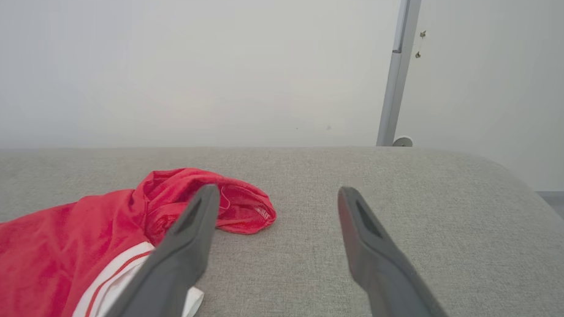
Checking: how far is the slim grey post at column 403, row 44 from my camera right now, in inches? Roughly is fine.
Around 23in
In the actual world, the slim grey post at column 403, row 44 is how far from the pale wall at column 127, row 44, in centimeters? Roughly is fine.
Around 51cm
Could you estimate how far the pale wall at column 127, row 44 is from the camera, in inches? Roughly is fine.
Around 21in
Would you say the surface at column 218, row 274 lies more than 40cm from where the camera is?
No
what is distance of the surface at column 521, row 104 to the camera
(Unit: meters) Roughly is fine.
Around 0.68m
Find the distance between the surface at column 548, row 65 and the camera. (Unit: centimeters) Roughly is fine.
Around 63cm
